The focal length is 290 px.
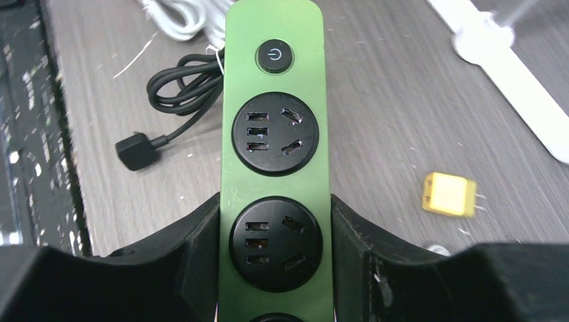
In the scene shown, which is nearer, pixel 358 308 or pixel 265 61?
pixel 358 308

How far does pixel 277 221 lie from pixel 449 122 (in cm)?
31.9

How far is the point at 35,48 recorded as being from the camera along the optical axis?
1.204ft

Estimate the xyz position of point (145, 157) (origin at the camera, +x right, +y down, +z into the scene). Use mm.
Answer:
(-150, -7, 320)

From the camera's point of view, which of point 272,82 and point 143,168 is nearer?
point 272,82

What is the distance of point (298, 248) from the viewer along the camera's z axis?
11.1 cm

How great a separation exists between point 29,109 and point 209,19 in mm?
244

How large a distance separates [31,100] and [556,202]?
62.9cm

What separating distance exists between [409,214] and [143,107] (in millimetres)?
335

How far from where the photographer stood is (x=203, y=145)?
0.339 meters

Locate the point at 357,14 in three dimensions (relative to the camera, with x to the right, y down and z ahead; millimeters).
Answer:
(102, -199, 381)

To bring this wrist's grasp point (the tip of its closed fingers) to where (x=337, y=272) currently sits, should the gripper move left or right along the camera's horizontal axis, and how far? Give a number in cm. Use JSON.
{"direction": "right", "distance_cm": 2.6}

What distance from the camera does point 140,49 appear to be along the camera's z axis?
1.209ft

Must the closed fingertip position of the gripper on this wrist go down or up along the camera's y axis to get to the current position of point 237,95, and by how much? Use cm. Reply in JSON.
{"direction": "up", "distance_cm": 4.7}

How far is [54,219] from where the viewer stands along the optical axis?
31.8cm

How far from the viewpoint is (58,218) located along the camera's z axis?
1.045ft

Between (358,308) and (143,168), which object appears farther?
(143,168)

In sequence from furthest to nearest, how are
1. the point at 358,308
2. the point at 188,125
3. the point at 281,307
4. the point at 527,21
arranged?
the point at 527,21, the point at 188,125, the point at 281,307, the point at 358,308

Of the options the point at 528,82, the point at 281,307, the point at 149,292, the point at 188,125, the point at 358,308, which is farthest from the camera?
the point at 528,82

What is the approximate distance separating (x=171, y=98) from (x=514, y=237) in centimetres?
39.2

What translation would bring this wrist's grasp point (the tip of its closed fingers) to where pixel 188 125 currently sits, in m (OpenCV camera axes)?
(-0.097, -0.061, 0.166)

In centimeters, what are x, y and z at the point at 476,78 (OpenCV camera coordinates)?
(24.5, -10.8, 36.0)

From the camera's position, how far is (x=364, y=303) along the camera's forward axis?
0.078 meters

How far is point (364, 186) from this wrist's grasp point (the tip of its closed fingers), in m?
0.204

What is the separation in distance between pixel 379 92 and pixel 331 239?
284 mm

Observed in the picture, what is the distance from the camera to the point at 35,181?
0.327 meters

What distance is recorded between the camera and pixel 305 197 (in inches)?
4.64
